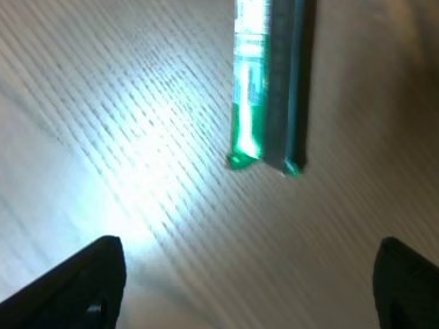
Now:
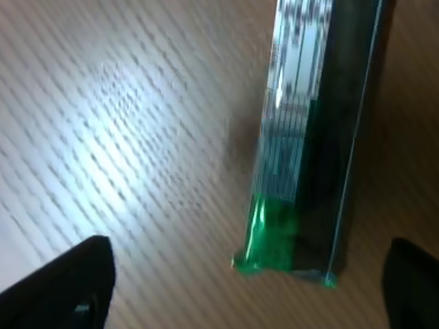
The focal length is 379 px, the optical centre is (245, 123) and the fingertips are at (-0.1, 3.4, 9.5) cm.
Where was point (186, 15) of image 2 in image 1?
out of view
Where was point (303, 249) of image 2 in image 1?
[270, 143]
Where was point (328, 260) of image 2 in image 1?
[286, 149]
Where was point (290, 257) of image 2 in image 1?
[261, 149]
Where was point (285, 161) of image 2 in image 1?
[249, 78]
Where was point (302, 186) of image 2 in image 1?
[262, 95]
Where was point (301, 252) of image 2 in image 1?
[269, 146]
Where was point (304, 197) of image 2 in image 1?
[265, 102]
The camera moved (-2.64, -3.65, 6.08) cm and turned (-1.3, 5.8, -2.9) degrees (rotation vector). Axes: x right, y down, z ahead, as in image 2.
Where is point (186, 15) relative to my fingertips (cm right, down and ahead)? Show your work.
Same point in image 1: out of view, so can't triangulate
Estimated depth: about 12.8 cm
Right of the camera = (x - centre x) * depth / focal length = (186 - 245) * 12.8 / 379 = -2.0 cm
Down from the camera = (y - centre y) * depth / focal length = (15 - 123) * 12.8 / 379 = -3.6 cm
From the fingertips = (right, down, depth) - fingertips = (-2.0, -3.6, 12.8) - (-0.1, 3.4, 9.5) = (-1.9, -7.0, 3.3) cm
Between the fingers? no
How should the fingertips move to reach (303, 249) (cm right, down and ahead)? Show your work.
Same point in image 1: (270, 143)
Lens distortion: small
Without the rotation = (270, 143) rotated by (1.3, -5.8, 2.9) degrees = (231, 135)
Disparity in y = 135 - 249 = -114 px
Pixels from centre = 135 - 123 = 12 px
Depth = (focal length * move down - pixels from centre * move ahead) / disparity = (379 * (-3.65) - 12 * 6.08) / (-114) = (-1383.35 - 72.96) / (-114) = -1456.31 / (-114) = 12.8 cm
Right of the camera = (x - centre x) * depth / focal length = (303 - 245) * 12.8 / 379 = 2.0 cm
Down from the camera = (y - centre y) * depth / focal length = (249 - 123) * 12.8 / 379 = 4.3 cm
From the fingertips = (right, down, depth) - fingertips = (2.0, 4.3, 12.8) - (-0.1, 3.4, 9.5) = (2.1, 0.9, 3.3) cm
Between the fingers? no
